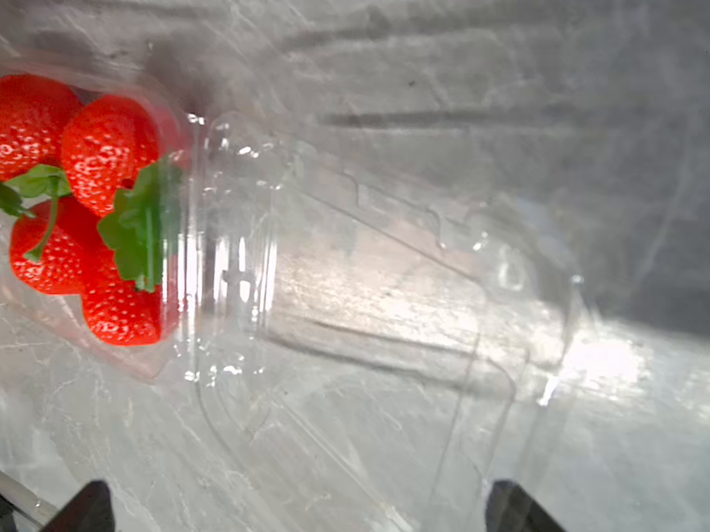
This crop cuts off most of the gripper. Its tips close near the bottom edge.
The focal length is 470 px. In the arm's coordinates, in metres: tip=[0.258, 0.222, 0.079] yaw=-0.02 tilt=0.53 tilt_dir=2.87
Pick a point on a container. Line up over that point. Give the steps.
Container: pixel (368, 339)
Spot straight below the gripper: (407, 343)
Offset right in the picture ≈ -0.013 m
Offset up in the picture ≈ -0.002 m
Picture right, in the arm's axes = (cos(yaw), sin(yaw)) = (cos(-0.02), sin(-0.02)) = (1.000, -0.020)
Picture up, in the arm's axes = (-sin(yaw), cos(yaw)) = (0.020, 1.000)
Move = offset right × picture right + offset up × picture up = -0.013 × (1.000, -0.020) + (-0.002) × (0.020, 1.000) = (-0.013, -0.002) m
Target = tip + move = (0.258, 0.222) + (-0.013, -0.002) = (0.245, 0.220) m
Distance to move = √((-0.013)² + (-0.002)²) = 0.013 m
Lined up to begin with (within 0.02 m)? 0.013 < 0.02, so yes
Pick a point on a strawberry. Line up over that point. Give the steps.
Strawberry: pixel (29, 107)
Spot straight below the gripper: (407, 343)
Offset right in the picture ≈ -0.131 m
Offset up in the picture ≈ 0.063 m
Picture right, in the arm's axes = (cos(yaw), sin(yaw)) = (cos(-0.02), sin(-0.02)) = (1.000, -0.020)
Picture up, in the arm's axes = (-sin(yaw), cos(yaw)) = (0.020, 1.000)
Move = offset right × picture right + offset up × picture up = -0.131 × (1.000, -0.020) + 0.063 × (0.020, 1.000) = (-0.130, 0.066) m
Target = tip + move = (0.258, 0.222) + (-0.130, 0.066) = (0.128, 0.288) m
Distance to move = √((-0.130)² + 0.066²) = 0.146 m
Lined up to begin with (within 0.02 m)? 0.146 ≥ 0.02, so no
